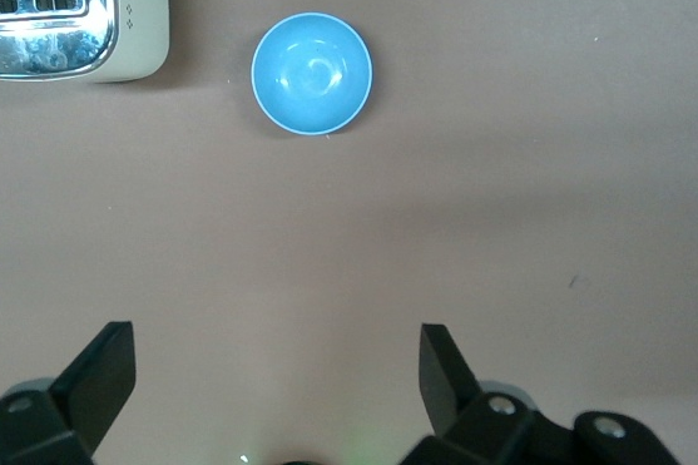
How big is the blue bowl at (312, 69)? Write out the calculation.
True size ≈ 13.7 cm
Edge pixels: (312, 13), (312, 134)
Apparent size = 134 - 13 = 121 px
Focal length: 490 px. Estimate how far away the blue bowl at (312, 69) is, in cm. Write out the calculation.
Depth = focal length * true size / apparent size = 490 * 13.7 / 121 = 55.5 cm
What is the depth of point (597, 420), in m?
0.10
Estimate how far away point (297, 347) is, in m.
0.66
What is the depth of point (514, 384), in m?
0.66
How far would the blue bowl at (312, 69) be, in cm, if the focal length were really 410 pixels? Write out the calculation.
Depth = focal length * true size / apparent size = 410 * 13.7 / 121 = 46.4 cm
